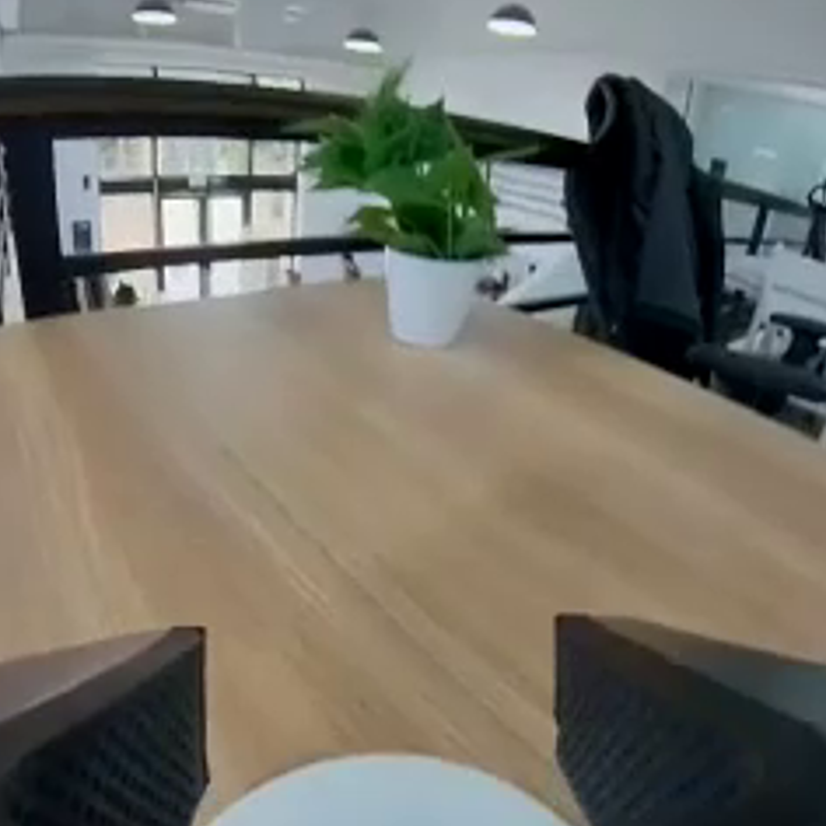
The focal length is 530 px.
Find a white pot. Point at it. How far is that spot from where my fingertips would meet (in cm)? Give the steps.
Where the fingertips would meet: at (416, 621), depth: about 11.0 cm
White pot: at (428, 295), depth: about 54.3 cm
Forward = object depth - fingertip depth = 54.3 - 11.0 = 43.3 cm
Right of the fingertips: about 4.2 cm
Down from the fingertips: about -14.0 cm
Distance = sqrt(forward^2 + right^2 + down^2) = sqrt(43.3^2 + 4.2^2 + (-14.0)^2) = 45.7 cm
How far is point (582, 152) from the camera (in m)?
1.093
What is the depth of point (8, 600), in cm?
22.0
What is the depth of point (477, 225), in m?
0.530
